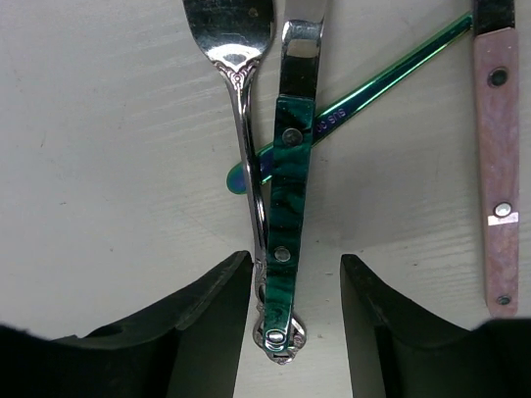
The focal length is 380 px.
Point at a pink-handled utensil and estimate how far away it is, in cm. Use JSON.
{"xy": [497, 172], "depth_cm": 12.7}
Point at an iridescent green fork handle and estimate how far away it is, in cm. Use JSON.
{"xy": [411, 64], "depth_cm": 11.6}
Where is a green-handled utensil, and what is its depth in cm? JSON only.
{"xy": [292, 172], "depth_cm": 12.8}
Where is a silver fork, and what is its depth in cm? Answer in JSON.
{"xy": [230, 34], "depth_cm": 11.4}
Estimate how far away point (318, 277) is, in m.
0.164
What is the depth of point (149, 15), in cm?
11.4
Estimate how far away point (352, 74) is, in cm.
12.0
